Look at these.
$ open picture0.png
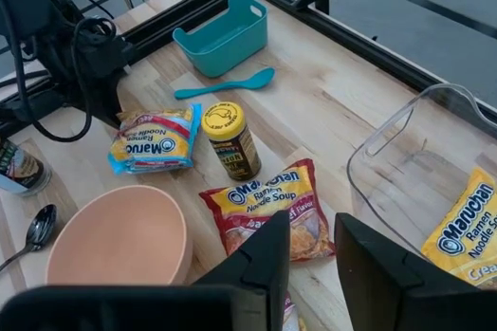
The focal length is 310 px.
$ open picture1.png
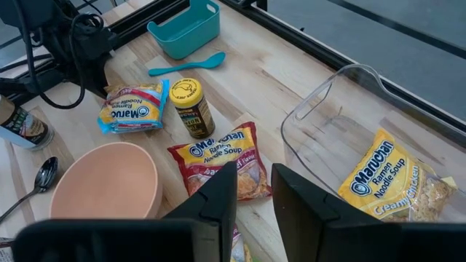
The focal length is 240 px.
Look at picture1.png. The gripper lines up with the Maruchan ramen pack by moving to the left.
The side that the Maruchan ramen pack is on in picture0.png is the left.
